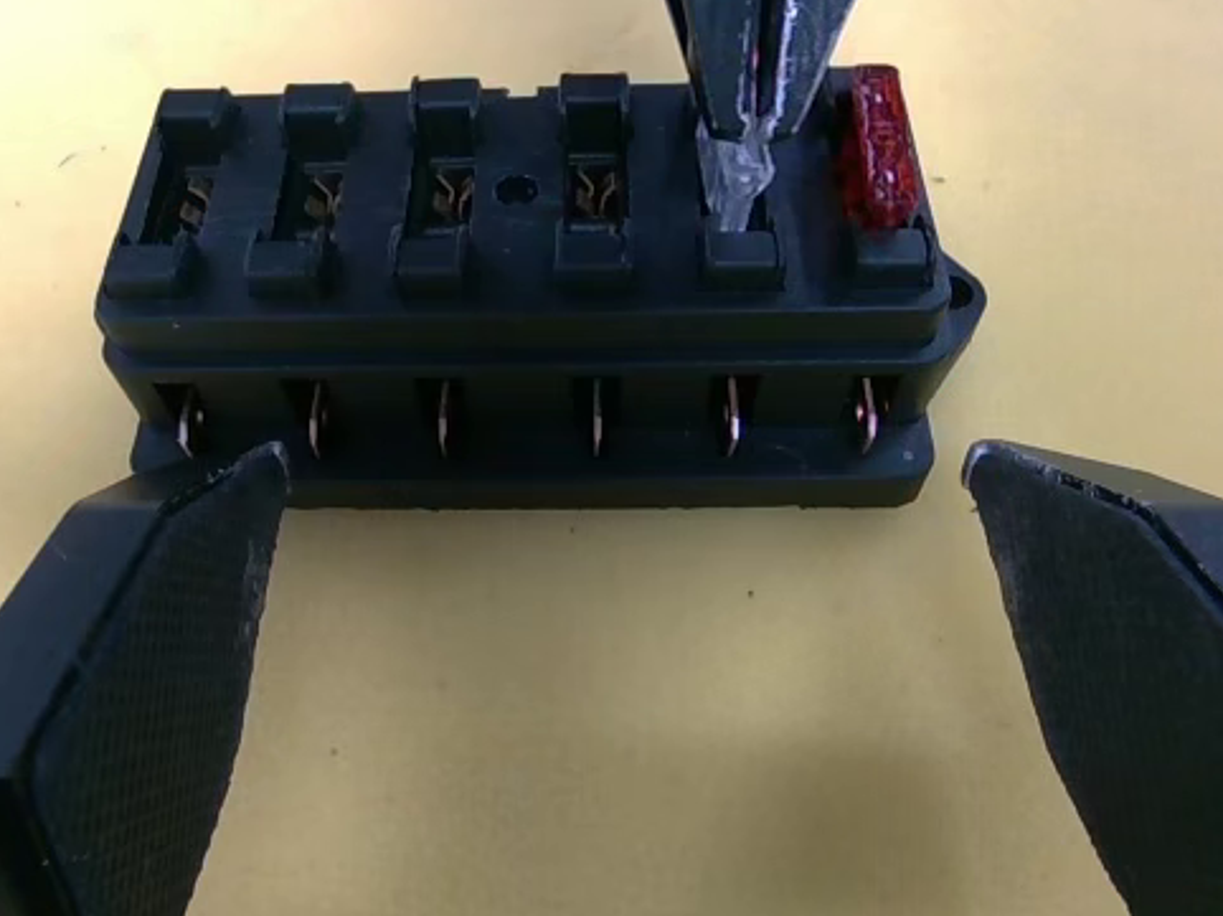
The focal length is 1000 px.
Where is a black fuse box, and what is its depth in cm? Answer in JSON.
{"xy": [473, 295], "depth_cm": 10.5}
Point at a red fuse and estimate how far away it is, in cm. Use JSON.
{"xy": [879, 158], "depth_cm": 10.3}
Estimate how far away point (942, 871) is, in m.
0.095
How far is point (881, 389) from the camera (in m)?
0.110
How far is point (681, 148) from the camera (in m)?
0.113
